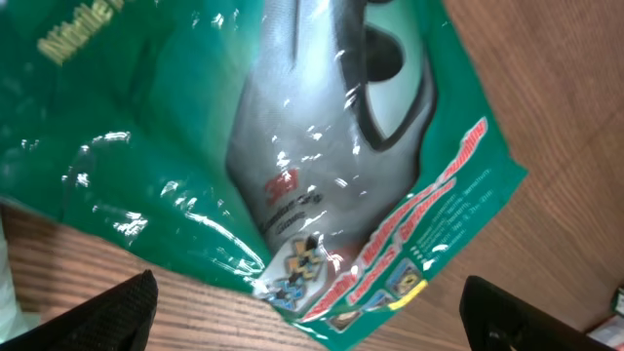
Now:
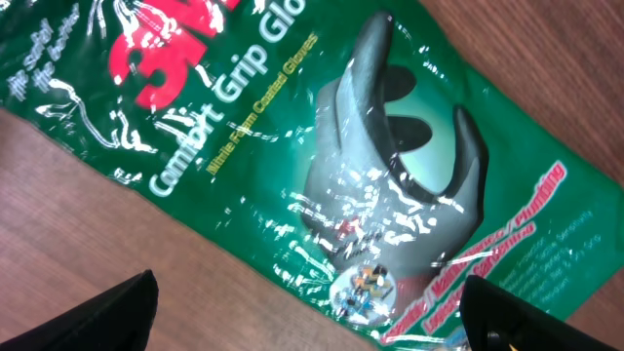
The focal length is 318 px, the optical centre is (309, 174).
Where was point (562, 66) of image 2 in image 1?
out of view
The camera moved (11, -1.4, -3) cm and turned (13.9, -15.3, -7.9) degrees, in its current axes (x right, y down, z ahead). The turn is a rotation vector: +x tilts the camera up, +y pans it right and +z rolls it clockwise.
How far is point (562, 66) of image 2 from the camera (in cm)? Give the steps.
Same point in image 1: out of view, so can't triangulate
Depth by eye ≈ 15.1 cm
